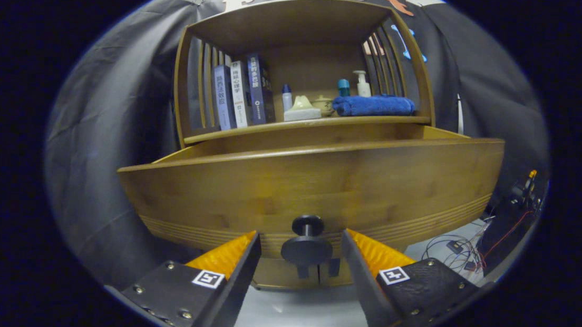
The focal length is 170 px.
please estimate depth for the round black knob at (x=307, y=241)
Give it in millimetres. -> Approximately 107 millimeters.
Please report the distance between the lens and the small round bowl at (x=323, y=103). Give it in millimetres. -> Approximately 501 millimeters.
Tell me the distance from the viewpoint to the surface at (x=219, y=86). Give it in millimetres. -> Approximately 446 millimeters.
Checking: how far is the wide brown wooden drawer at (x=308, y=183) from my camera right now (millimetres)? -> Approximately 125 millimeters.
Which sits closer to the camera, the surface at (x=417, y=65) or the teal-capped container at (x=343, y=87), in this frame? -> The surface at (x=417, y=65).
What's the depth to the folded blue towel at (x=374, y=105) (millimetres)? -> Approximately 319 millimeters.
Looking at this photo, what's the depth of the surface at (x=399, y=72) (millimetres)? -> Approximately 327 millimeters.
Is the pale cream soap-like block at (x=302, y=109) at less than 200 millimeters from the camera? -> No.
